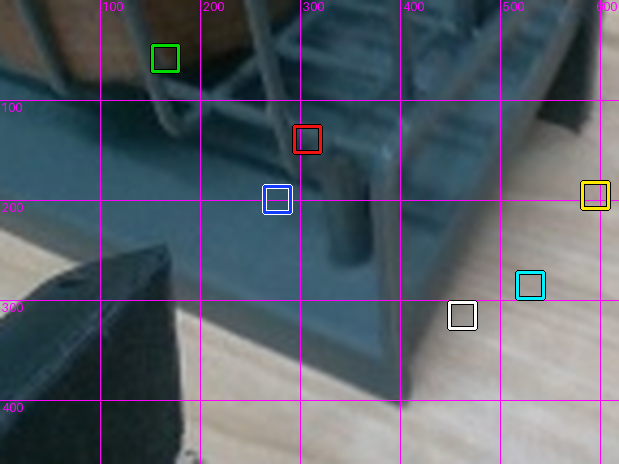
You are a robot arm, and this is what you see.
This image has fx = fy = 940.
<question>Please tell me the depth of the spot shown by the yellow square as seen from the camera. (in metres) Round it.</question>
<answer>Around 0.21 meters.</answer>
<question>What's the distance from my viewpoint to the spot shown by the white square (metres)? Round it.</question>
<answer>About 0.19 meters from the camera.</answer>
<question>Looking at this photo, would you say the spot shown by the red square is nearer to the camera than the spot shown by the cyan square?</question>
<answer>yes</answer>
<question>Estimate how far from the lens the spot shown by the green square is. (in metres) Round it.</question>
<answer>The camera is 0.18 meters from the spot shown by the green square.</answer>
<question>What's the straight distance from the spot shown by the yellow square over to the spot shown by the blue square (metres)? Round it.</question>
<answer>About 0.07 meters.</answer>
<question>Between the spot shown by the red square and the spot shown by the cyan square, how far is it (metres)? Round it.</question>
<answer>Straight line: 0.06 meters.</answer>
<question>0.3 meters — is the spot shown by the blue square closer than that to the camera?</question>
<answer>yes</answer>
